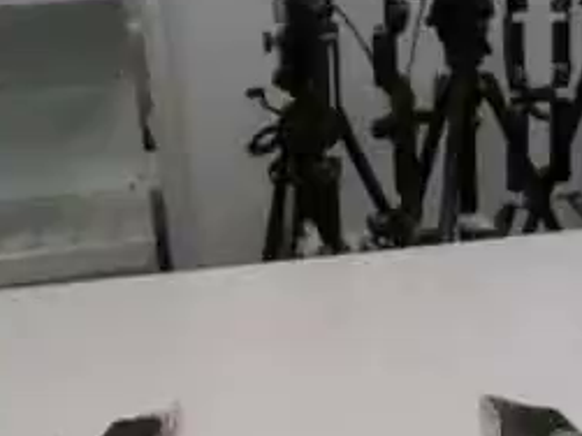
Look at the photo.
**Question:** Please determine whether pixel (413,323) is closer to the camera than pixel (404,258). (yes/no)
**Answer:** yes

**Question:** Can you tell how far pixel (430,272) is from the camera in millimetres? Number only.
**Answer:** 632

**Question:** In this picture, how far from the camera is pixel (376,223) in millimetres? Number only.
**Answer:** 1247

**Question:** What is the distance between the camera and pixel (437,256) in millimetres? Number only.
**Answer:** 673

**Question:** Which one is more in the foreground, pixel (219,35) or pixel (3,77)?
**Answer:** pixel (3,77)

